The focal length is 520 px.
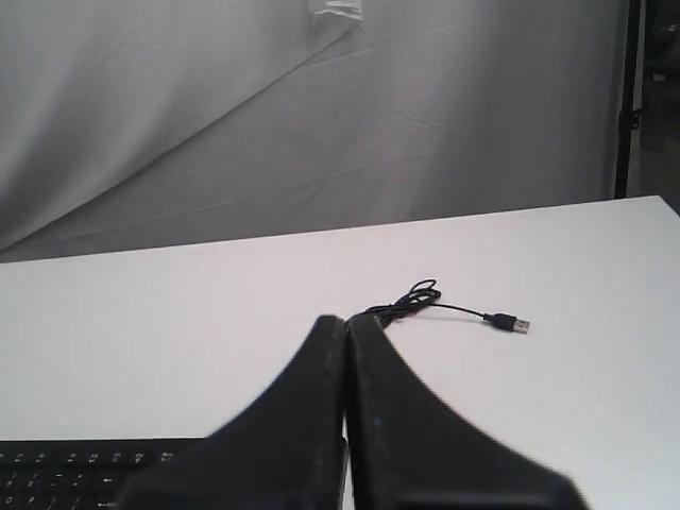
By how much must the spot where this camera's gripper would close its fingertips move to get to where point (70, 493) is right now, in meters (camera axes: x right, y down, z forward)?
(-0.195, 0.154, 0.261)

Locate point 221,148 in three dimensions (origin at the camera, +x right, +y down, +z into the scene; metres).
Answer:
(-0.251, -0.183, 1.121)

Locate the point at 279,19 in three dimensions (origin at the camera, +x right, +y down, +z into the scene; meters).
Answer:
(-0.111, -0.402, 0.990)

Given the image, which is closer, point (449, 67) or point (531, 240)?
point (531, 240)

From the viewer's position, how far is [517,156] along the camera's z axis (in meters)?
1.104

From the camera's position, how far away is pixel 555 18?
0.972 m

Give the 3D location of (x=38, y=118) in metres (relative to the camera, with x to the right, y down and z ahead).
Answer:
(-0.623, -0.239, 1.097)

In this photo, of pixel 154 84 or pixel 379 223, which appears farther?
pixel 379 223

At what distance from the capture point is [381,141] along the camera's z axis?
110.3 cm

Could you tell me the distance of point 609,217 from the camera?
24.64 inches

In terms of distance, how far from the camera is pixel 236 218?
1.203 meters

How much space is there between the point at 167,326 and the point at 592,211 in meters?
0.518

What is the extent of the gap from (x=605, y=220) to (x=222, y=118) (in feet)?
2.492

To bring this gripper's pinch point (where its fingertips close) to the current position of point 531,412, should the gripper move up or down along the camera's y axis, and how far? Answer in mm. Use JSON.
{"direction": "down", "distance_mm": 104}

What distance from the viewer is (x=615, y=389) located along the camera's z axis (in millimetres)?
412

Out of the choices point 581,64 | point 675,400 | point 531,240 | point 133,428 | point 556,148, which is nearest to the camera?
point 675,400

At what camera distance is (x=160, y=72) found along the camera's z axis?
1.039 metres

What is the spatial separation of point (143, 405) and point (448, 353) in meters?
0.282

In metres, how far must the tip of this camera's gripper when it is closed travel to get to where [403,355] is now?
0.375

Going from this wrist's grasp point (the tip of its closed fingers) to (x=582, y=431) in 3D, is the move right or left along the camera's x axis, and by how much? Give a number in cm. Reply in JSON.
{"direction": "right", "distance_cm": 17.6}

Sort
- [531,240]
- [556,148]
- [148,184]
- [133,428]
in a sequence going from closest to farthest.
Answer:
[133,428], [531,240], [556,148], [148,184]

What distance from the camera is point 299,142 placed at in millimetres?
1111

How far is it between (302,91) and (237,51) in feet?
0.475

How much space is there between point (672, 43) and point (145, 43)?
2.539 m

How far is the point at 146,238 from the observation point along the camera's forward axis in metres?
1.240

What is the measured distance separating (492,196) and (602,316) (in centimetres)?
68.9

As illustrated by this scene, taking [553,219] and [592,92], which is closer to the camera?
[553,219]
